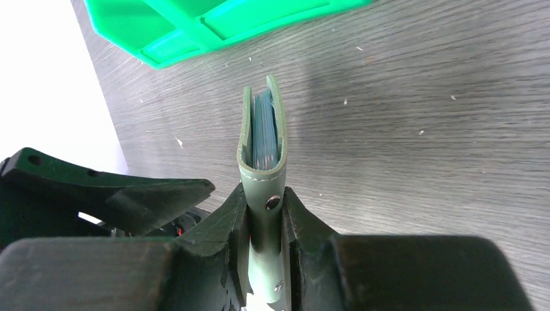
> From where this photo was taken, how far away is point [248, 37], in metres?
Maybe 0.180 m.
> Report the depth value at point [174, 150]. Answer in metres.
I'd estimate 0.409 m.
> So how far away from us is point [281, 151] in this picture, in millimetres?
It's 107 mm away.
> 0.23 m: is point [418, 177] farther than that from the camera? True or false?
False.
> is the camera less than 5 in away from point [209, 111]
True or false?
False.
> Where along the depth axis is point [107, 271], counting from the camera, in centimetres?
Estimated at 3.2 cm.
